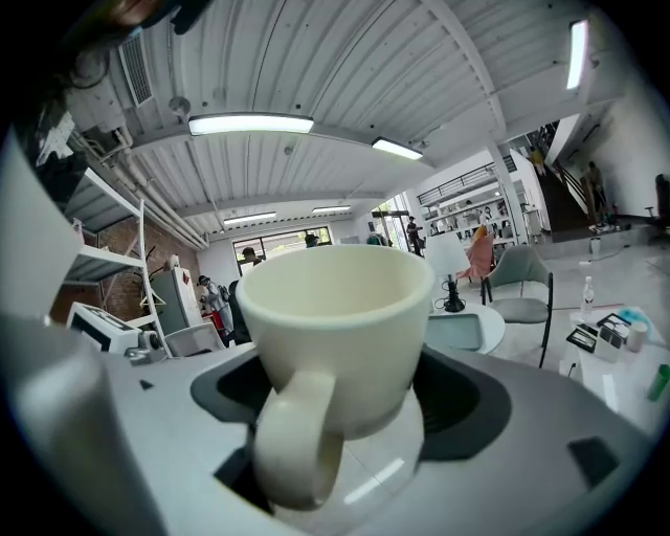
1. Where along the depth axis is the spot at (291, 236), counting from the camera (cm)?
Relative to the camera, the spot at (291, 236) sits at a depth of 494.0 cm.
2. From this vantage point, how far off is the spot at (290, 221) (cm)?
The spot at (290, 221) appears at a camera distance of 487.8 cm.
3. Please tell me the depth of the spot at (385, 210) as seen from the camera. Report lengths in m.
Seen from the camera, the spot at (385, 210) lies at a depth of 4.961 m.
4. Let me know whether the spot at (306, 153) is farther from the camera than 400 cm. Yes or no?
No
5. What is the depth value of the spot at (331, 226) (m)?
The distance between the lens and the spot at (331, 226) is 5.265 m.
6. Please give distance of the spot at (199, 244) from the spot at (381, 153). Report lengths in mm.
The actual distance between the spot at (199, 244) and the spot at (381, 153) is close to 4841 mm.
